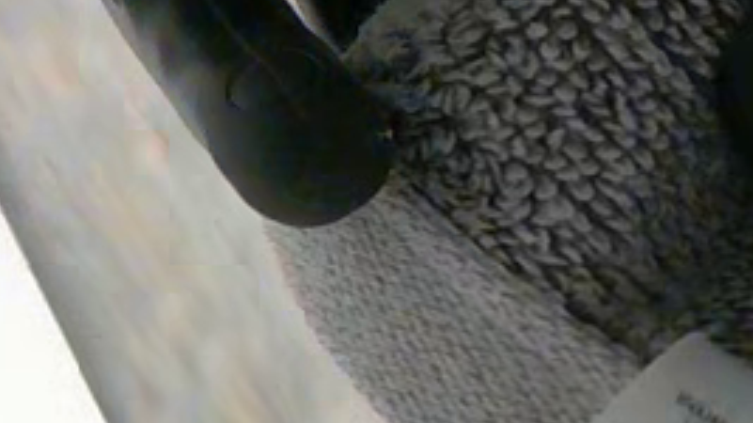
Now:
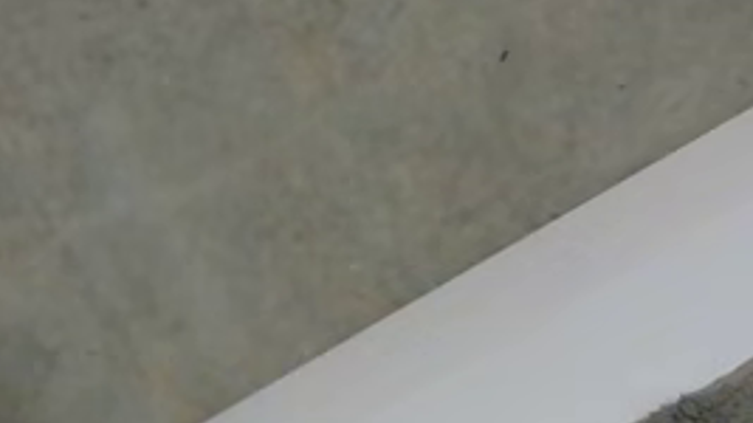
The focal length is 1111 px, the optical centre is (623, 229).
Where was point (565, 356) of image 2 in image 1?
out of view
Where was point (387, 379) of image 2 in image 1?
out of view
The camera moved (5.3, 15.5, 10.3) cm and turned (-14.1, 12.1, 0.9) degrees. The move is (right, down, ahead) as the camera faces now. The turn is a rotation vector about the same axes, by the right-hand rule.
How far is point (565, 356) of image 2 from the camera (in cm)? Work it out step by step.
Match in image 1: out of view, so can't triangulate
Depth ≈ 47.6 cm
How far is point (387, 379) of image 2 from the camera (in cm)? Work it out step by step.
Match in image 1: out of view, so can't triangulate
Depth ≈ 54.4 cm
